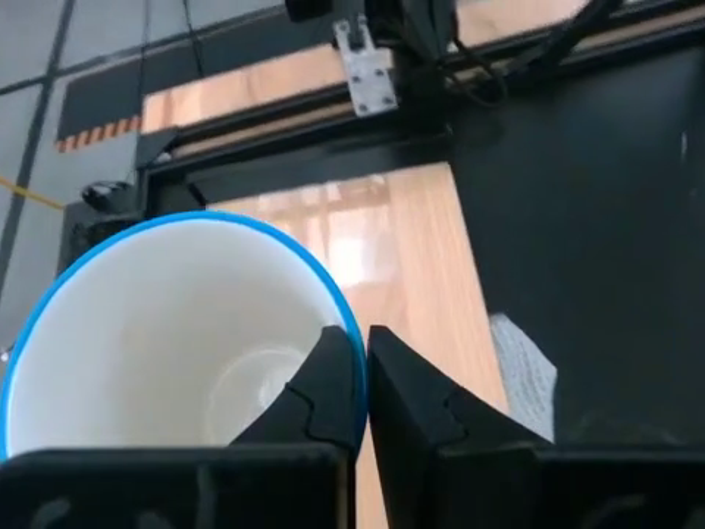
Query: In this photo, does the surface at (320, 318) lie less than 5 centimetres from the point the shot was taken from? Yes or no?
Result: no
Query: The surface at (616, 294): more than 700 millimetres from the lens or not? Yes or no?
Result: no
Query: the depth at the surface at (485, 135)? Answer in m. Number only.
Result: 0.56
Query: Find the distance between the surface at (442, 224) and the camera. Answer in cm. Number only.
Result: 35
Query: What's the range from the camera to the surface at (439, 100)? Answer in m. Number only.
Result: 0.59
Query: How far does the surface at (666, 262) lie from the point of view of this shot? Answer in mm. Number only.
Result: 451
